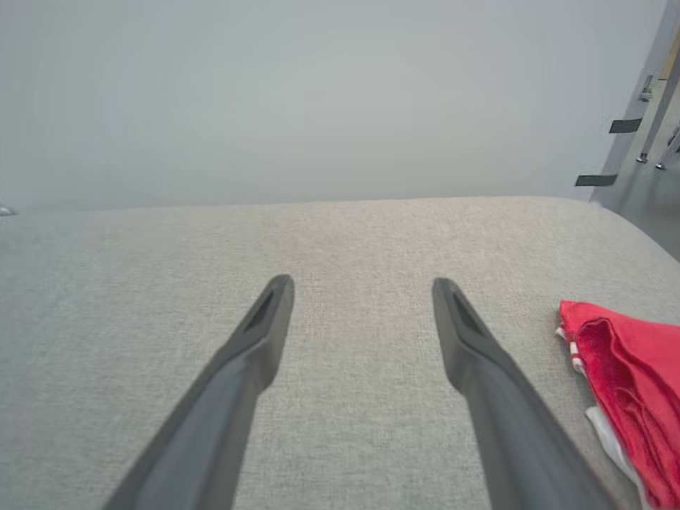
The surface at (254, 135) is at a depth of 579 millimetres.
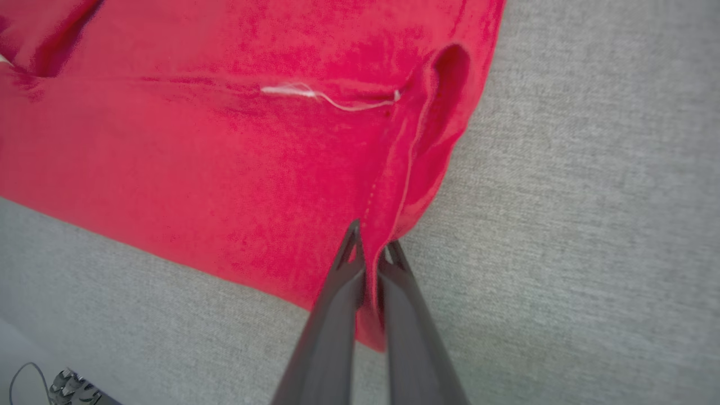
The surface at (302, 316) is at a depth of 124 millimetres.
